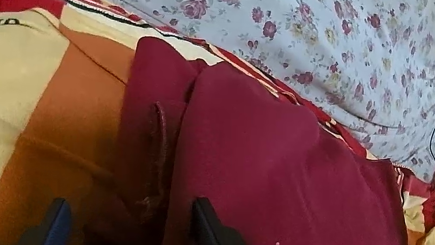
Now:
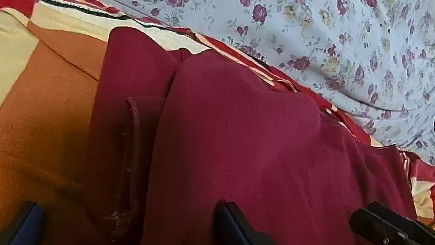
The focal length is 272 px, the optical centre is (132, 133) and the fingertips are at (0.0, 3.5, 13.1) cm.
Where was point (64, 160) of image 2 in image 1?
[98, 150]
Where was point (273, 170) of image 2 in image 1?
[276, 174]
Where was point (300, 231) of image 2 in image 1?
[298, 232]
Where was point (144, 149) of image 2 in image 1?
[171, 145]
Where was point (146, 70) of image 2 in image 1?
[169, 77]
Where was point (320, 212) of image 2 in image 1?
[317, 216]
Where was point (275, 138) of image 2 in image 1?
[278, 144]
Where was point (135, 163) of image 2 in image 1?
[163, 157]
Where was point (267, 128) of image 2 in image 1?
[272, 135]
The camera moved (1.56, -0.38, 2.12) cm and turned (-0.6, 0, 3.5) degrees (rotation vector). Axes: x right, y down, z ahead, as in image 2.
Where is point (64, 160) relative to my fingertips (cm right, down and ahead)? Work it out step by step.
In image 1: (98, 150)
Lens distortion: small
Without the rotation = (98, 150) rotated by (0.6, 0, -3.5) degrees = (99, 149)
Parallax in x = 99 − 64 = 35 px
Pixels from centre = 99 − 132 = -33 px
Depth = (focal length × move right − pixels from centre × move ahead) / parallax = (272 × 1.56 − (-33) × 2.12) / 35 = (424.32 − (-69.96)) / 35 = 494.28 / 35 = 14.1 cm
Right of the camera = (x − centre x) × depth / focal length = (64 − 132) × 14.1 / 272 = -3.5 cm
Down from the camera = (y − centre y) × depth / focal length = (160 − 133) × 14.1 / 272 = 1.4 cm
From the fingertips = (right, down, depth) − fingertips = (-3.5, 1.4, 14.1) − (0.0, 3.5, 13.1) = (-3.5, -2.1, 1.0) cm
If I closed now, would that point be between the fingertips? no
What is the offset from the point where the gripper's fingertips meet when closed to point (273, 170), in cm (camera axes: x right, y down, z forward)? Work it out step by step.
In image 1: (276, 174)
Lens distortion: too large to triangulate
Depth ≈ 14.7 cm
Right of the camera ≈ 8.5 cm
Down from the camera ≈ 2.2 cm
From the fingertips = (right, down, depth) − fingertips = (8.5, 2.2, 14.7) − (0.0, 3.5, 13.1) = (8.5, -1.3, 1.6) cm
If I closed now, would that point be between the fingertips? no
